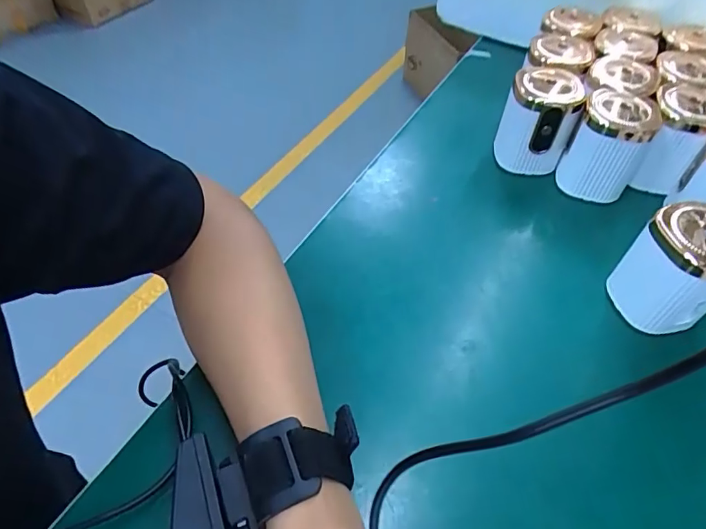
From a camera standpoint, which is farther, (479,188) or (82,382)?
(82,382)

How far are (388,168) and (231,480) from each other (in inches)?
11.70

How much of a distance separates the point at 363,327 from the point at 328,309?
0.039m

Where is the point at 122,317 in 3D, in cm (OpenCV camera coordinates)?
(-55.2, 12.7, 117.0)

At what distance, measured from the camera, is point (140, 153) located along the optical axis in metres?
0.286

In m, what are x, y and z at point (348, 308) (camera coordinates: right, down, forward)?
(-0.004, 0.040, 0.449)

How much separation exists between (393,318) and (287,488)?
269 millimetres

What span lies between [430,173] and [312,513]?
32.5cm

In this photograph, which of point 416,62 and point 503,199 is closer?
point 503,199

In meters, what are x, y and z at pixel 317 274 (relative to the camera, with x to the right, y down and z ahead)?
(-0.031, 0.009, 0.419)

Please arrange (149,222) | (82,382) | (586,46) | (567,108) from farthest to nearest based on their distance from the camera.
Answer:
(82,382), (586,46), (567,108), (149,222)

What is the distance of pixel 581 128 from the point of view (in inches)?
15.53

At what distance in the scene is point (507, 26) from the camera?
0.921m

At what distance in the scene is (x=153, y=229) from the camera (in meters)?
0.265

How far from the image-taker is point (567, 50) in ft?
1.632

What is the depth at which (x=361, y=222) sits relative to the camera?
16.72 inches

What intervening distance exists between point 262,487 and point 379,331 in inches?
10.31

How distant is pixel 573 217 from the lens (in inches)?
17.26

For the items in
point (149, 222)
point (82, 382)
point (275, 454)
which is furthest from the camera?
point (82, 382)

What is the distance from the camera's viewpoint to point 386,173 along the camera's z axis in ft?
1.434

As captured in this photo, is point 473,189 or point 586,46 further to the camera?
point 586,46

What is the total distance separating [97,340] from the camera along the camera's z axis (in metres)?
1.166

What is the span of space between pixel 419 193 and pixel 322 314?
0.139m
